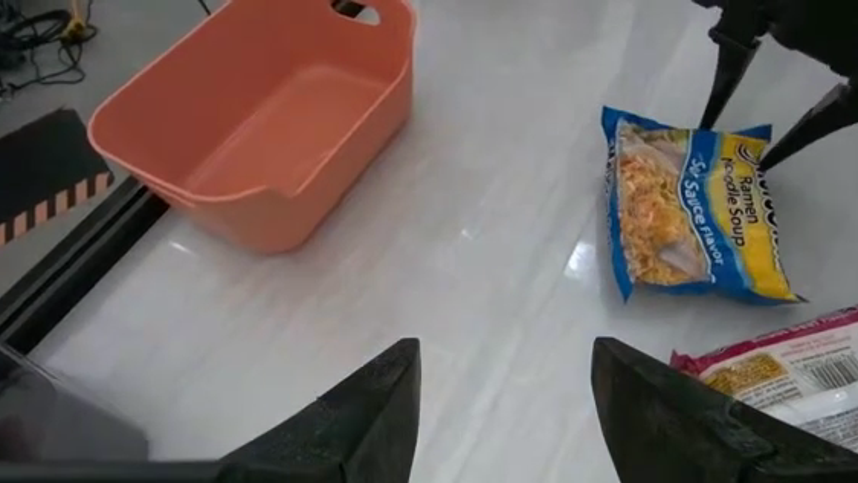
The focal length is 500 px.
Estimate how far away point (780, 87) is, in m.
0.381
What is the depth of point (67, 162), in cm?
158.0
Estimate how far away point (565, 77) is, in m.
0.406
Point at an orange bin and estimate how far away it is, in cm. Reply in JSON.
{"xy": [249, 124], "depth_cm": 39.3}
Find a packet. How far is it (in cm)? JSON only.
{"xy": [690, 207], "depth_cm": 29.6}
